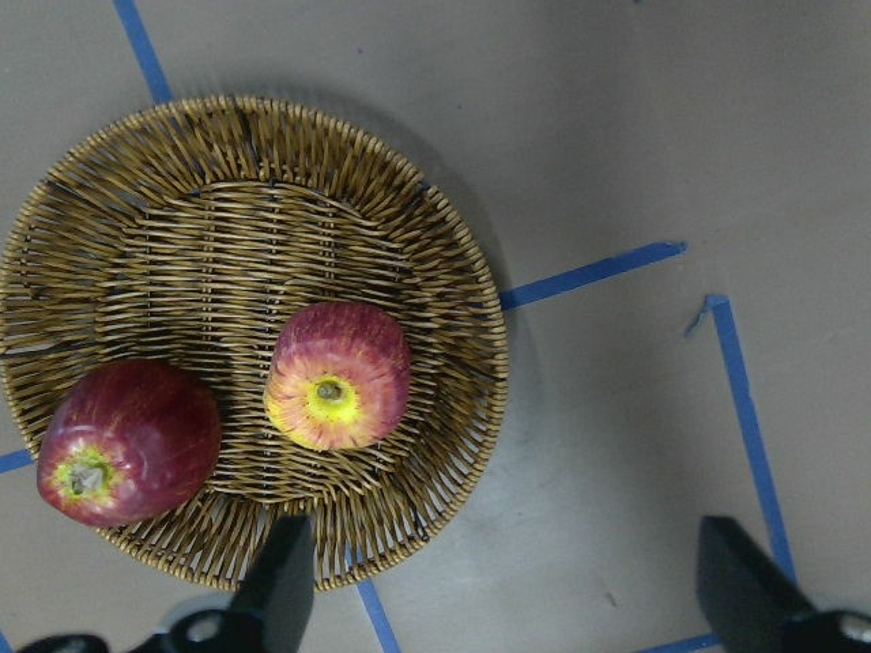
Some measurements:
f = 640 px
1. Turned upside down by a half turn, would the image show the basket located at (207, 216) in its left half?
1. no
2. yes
1
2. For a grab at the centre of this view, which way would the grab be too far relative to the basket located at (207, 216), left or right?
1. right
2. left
1
